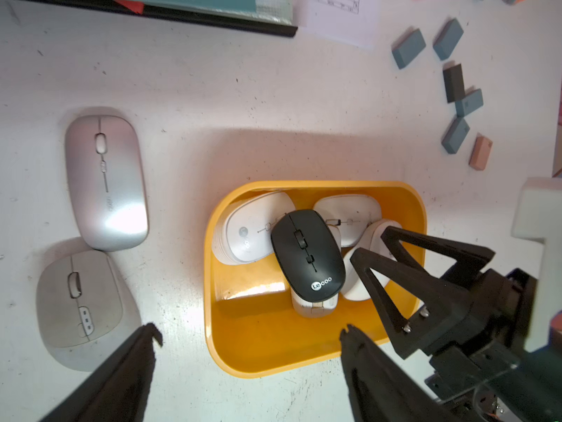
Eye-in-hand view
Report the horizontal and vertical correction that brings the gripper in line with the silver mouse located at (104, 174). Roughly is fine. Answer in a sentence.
The gripper is lined up with the silver mouse located at (104, 174) once it moves 12 cm left and 2 cm up.
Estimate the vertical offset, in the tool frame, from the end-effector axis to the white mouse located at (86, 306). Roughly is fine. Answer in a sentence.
The TCP, moving up or down in the gripper frame to center on the white mouse located at (86, 306), needs to go 6 cm down.
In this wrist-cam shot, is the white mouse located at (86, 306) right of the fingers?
No
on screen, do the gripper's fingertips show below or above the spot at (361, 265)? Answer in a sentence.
In the camera image, the gripper's fingertips are below the spot at (361, 265).
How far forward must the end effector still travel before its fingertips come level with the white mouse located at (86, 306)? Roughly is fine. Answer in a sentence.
The white mouse located at (86, 306) lies ahead of the gripper tips, along the gripper axis, by 7 cm.
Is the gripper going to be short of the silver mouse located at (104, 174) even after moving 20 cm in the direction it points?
No
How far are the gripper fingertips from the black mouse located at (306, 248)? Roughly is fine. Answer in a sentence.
The black mouse located at (306, 248) lies roughly 14 cm from the fingertips.
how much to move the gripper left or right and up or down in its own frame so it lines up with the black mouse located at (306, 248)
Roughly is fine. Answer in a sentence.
To center the black mouse located at (306, 248) on the tool axis, the gripper moves 6 cm right and 4 cm down.
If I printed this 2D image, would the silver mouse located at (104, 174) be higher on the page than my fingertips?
Yes.
